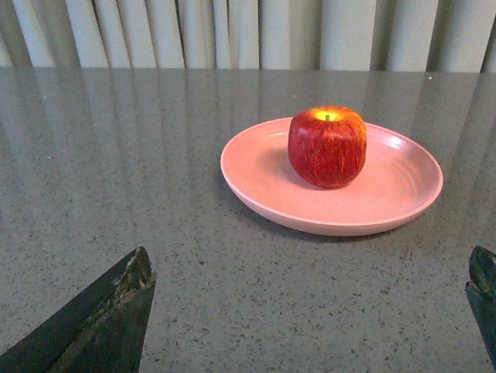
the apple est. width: 66 mm.
